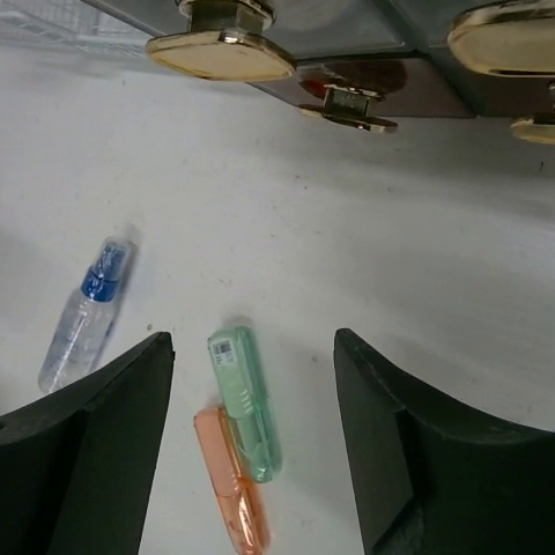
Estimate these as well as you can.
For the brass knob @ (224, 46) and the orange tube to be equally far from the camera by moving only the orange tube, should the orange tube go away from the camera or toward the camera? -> Toward the camera
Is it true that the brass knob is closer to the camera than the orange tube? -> Yes
